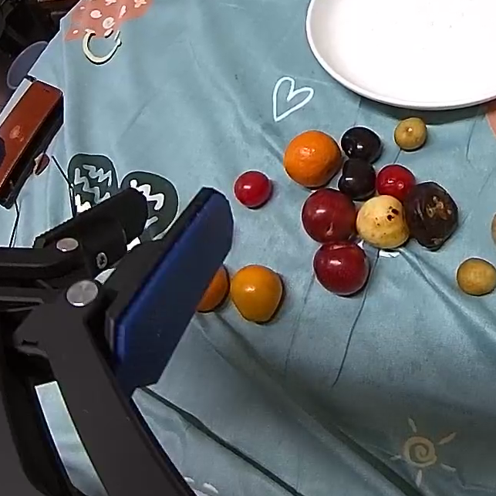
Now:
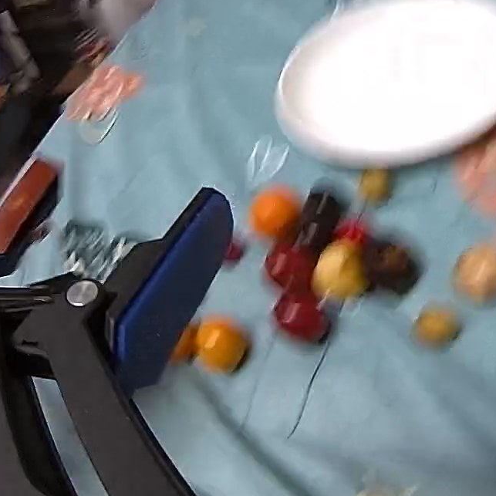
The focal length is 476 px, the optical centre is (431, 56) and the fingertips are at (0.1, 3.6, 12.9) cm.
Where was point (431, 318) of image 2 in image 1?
[471, 270]
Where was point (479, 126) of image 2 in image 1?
out of view
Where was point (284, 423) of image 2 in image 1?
[326, 372]
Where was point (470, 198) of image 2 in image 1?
out of view
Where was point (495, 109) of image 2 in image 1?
out of view
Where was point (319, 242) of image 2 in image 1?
[357, 187]
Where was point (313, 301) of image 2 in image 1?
[358, 250]
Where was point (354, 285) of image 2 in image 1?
[397, 235]
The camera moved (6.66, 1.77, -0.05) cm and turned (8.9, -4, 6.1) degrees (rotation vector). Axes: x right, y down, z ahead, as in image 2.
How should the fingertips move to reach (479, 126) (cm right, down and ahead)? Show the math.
In image 1: out of view, so can't triangulate
Depth ≈ 37.9 cm
Right of the camera = (x - centre x) · depth / focal length = (479 - 431) · 37.9 / 476 = 3.8 cm
Down from the camera = (y - centre y) · depth / focal length = (126 - 56) · 37.9 / 476 = 5.6 cm
Offset = (right, down, depth) - fingertips = (3.8, 5.6, 37.9) - (0.1, 3.6, 12.9) = (3.7, 2.0, 25.0) cm
Between the fingers? no
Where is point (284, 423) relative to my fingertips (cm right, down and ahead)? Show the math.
In image 1: (326, 372)
Lens distortion: too large to triangulate
Depth ≈ 22.7 cm
Right of the camera ≈ -9.5 cm
Down from the camera ≈ 23.6 cm
Offset = (right, down, depth) - fingertips = (-9.5, 23.6, 22.7) - (0.1, 3.6, 12.9) = (-9.6, 20.0, 9.8) cm
Between the fingers? no
